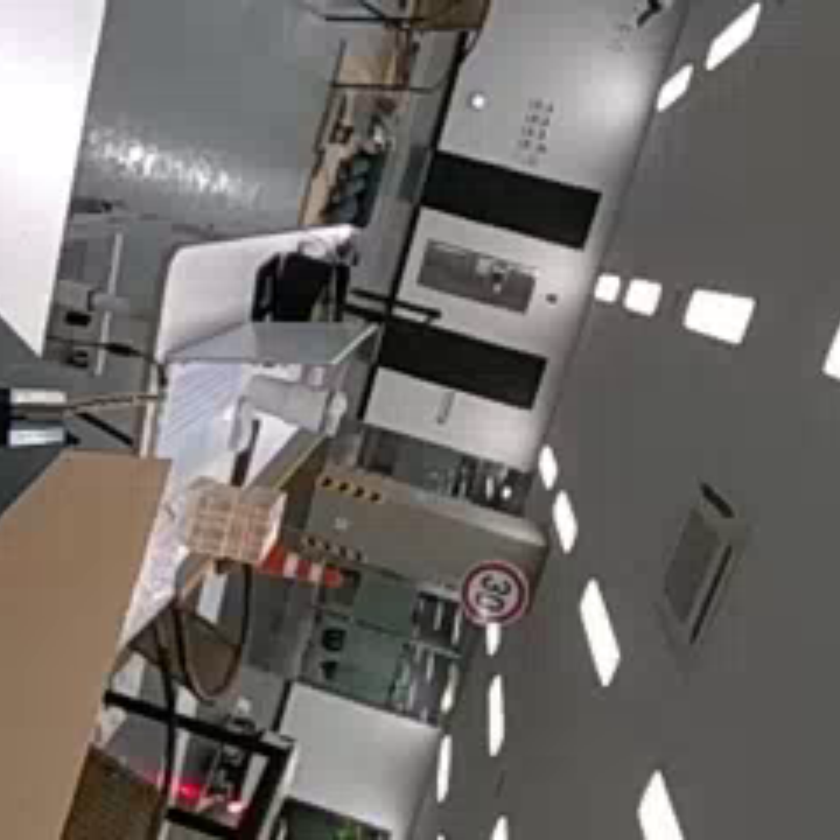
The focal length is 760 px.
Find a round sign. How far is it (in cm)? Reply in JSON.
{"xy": [495, 589], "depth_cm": 503.5}
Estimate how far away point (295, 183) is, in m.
4.140
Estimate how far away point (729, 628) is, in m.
3.627
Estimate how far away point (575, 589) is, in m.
6.724
